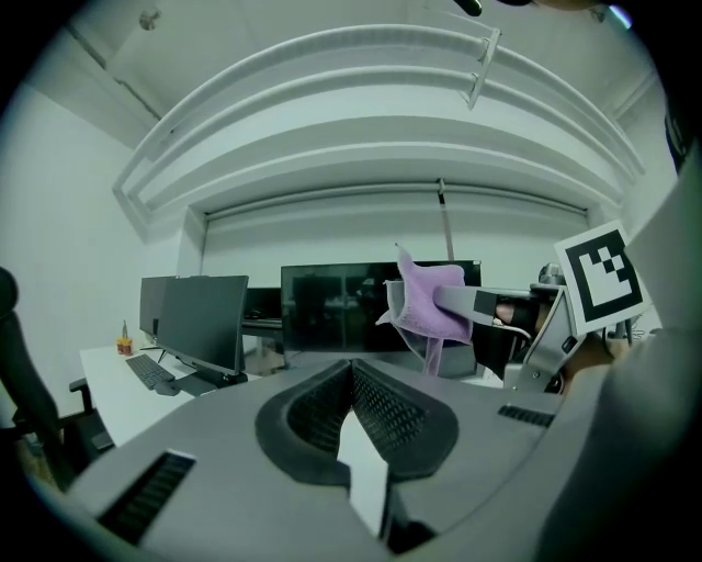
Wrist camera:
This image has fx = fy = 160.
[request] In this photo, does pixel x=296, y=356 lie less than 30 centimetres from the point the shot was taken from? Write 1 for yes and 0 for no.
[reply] 0
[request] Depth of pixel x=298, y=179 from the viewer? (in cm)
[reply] 88.7 centimetres
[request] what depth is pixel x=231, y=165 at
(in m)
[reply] 0.884 metres
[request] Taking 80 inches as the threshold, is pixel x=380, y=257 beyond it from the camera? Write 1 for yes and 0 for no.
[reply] 0
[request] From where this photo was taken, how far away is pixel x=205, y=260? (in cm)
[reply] 108.1 centimetres
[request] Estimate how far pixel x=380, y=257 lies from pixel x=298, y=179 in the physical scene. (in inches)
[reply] 26.6 inches
